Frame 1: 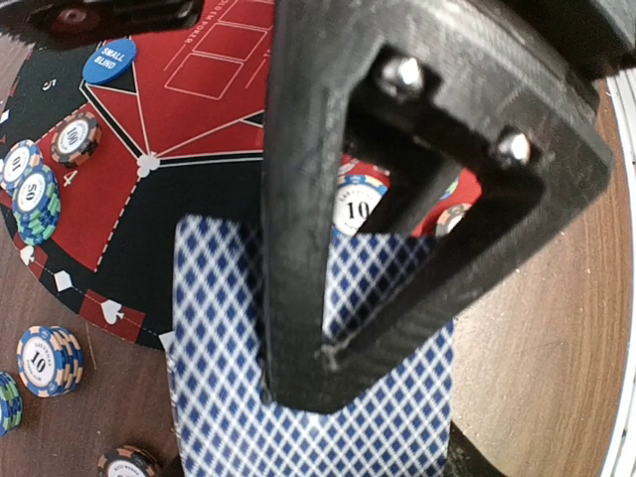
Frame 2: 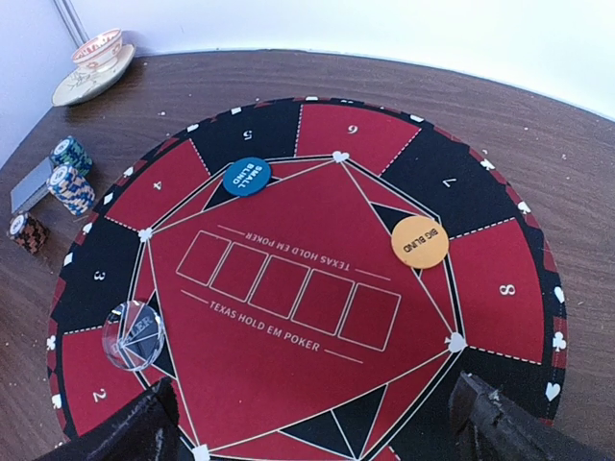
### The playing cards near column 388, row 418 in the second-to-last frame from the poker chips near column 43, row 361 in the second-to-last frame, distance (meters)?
The distance is about 0.183 m.

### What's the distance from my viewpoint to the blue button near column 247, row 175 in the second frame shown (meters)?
Around 0.313 m.

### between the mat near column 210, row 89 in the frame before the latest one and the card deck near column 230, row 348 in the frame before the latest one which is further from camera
The farther one is the mat.

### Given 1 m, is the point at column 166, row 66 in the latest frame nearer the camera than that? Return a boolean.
True

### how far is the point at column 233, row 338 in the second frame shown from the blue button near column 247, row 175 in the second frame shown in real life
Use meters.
Roughly 0.157 m in a straight line.

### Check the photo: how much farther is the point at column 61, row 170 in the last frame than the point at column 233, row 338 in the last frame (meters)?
Roughly 0.061 m.

